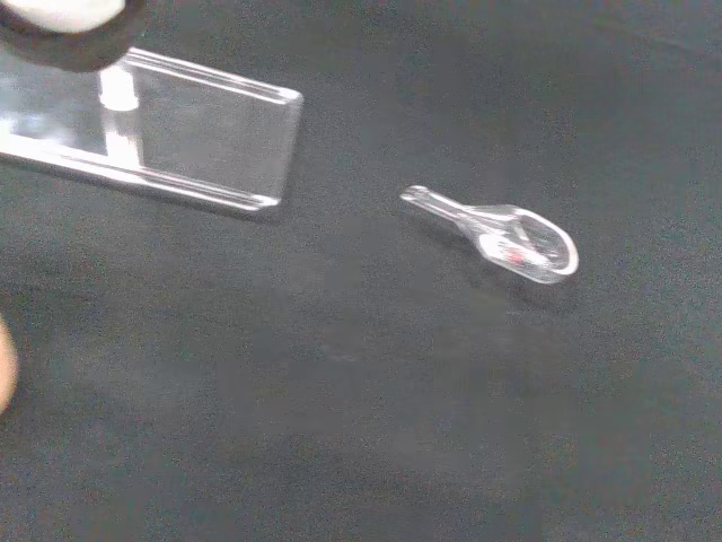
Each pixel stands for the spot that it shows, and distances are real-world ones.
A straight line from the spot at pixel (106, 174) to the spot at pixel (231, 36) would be 14.9 centimetres long.
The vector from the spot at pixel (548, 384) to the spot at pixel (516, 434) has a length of 3.8 centimetres.
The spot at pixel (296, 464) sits 32.0 centimetres from the camera.
